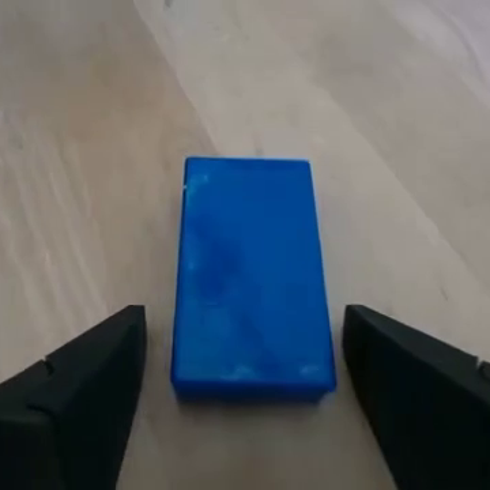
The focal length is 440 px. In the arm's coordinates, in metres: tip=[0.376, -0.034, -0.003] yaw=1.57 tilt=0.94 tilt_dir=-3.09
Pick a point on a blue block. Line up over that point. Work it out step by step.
Blue block: pixel (251, 351)
Where the gripper would land: (243, 322)
Error right in the image ≈ 0.001 m
Error up in the image ≈ -0.011 m
Image right, in the arm's axes = (cos(yaw), sin(yaw)) = (cos(1.57), sin(1.57)) = (0.001, 1.000)
Image up, in the arm's axes = (-sin(yaw), cos(yaw)) = (-1.000, 0.001)
Move = error right × image right + error up × image up = 0.001 × (0.001, 1.000) + (-0.011) × (-1.000, 0.001) = (0.011, 0.001) m
Target = tip + move = (0.376, -0.034) + (0.011, 0.001) = (0.387, -0.033) m
Distance to move = √(0.011² + 0.001²) = 0.011 m
Lined up to begin with (within 0.02 m)? 0.011 < 0.02, so yes
